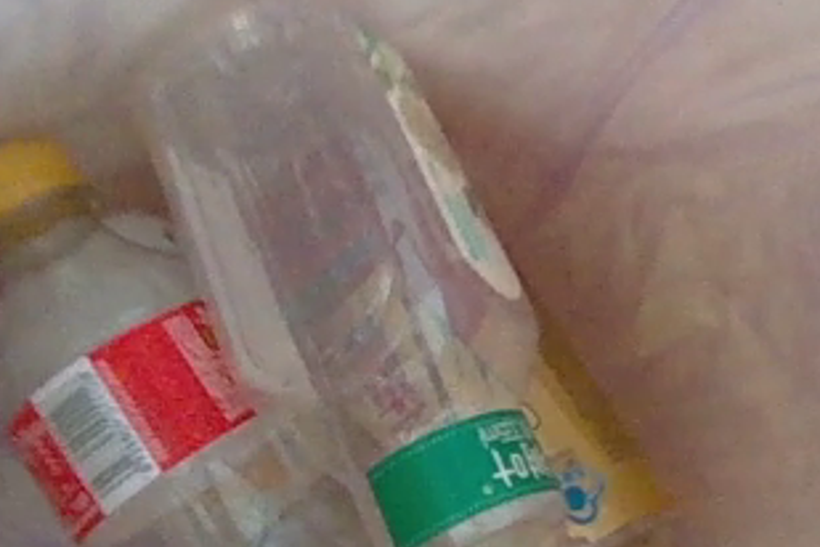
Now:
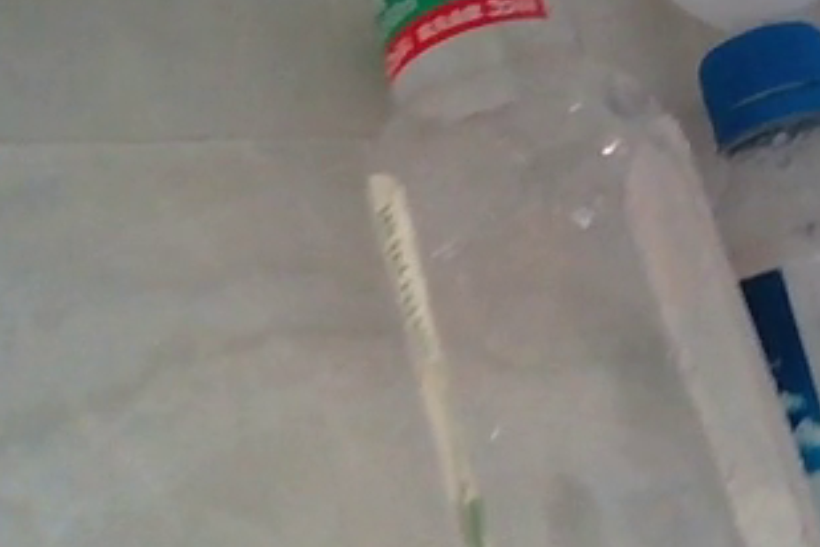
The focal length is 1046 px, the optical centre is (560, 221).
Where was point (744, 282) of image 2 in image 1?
out of view
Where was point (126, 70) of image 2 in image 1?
out of view
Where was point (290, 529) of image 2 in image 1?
out of view
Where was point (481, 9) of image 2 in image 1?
out of view
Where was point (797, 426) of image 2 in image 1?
out of view
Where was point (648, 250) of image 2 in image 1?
out of view
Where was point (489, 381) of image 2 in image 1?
out of view
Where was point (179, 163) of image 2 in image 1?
out of view
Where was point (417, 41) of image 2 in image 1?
out of view
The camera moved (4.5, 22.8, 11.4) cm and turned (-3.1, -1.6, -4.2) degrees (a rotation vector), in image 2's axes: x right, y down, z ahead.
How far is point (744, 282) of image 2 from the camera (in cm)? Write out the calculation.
Same point in image 1: out of view, so can't triangulate
Depth by eye: about 20.9 cm
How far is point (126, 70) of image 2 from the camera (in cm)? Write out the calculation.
Same point in image 1: out of view, so can't triangulate
Depth by eye: about 22.8 cm
